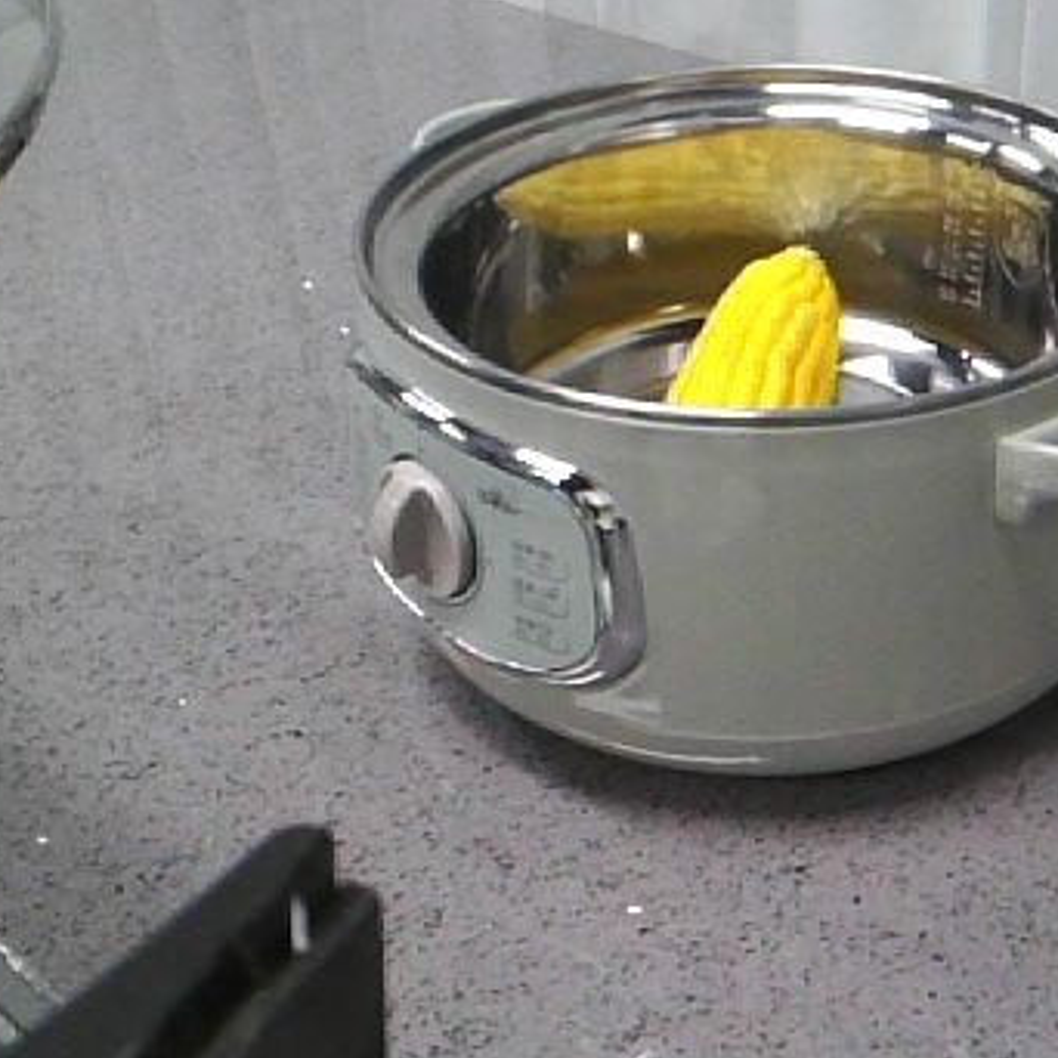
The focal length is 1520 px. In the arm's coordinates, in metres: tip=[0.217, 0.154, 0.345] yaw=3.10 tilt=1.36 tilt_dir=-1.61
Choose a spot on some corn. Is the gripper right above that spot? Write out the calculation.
Corn: pixel (762, 329)
Going straight down, the gripper lands: below the image
Error right in the image ≈ 0.000 m
Error up in the image ≈ 0.354 m
Image right, in the arm's axes = (cos(yaw), sin(yaw)) = (cos(3.10), sin(3.10)) = (-0.999, 0.042)
Image up, in the arm's axes = (-sin(yaw), cos(yaw)) = (-0.042, -0.999)
Move = error right × image right + error up × image up = 0.000 × (-0.999, 0.042) + 0.354 × (-0.042, -0.999) = (-0.015, -0.354) m
Target = tip + move = (0.217, 0.154) + (-0.015, -0.354) = (0.202, -0.200) m
Length of the move = √((-0.015)² + (-0.354)²) = 0.354 m
Lined up (within 0.02 m)? 0.354 ≥ 0.02, so no
